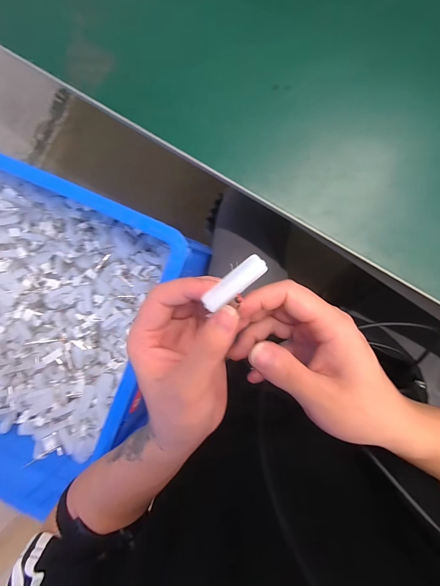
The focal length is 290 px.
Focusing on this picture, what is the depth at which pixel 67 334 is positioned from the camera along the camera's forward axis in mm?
532

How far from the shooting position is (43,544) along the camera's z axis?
0.272 metres

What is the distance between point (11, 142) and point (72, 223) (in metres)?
0.738

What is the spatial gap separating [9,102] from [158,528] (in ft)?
3.935

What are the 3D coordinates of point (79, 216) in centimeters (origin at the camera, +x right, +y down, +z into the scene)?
(-25.2, -13.9, 52.5)

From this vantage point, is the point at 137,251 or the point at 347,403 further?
the point at 137,251

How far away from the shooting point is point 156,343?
0.643 feet

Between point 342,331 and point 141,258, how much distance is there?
41.7cm

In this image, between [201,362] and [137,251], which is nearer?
[201,362]

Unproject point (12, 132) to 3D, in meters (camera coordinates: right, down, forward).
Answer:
(-0.686, -0.534, 0.969)

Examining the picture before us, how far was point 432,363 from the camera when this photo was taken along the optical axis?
865mm

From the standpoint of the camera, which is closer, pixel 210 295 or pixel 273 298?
pixel 210 295

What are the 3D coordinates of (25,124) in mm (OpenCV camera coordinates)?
(-658, -571, 987)

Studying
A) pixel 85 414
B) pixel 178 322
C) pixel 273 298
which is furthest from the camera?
pixel 85 414

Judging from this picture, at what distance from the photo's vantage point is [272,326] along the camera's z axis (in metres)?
0.229

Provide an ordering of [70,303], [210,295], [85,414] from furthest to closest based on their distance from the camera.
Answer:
[70,303] > [85,414] > [210,295]

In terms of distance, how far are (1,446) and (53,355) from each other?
142 millimetres

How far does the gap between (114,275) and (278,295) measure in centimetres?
41.7

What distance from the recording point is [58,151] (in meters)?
1.094

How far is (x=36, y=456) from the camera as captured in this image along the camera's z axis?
1.472ft

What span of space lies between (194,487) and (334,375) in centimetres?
22.1

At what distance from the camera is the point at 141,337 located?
193mm

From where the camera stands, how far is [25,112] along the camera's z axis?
0.966 meters
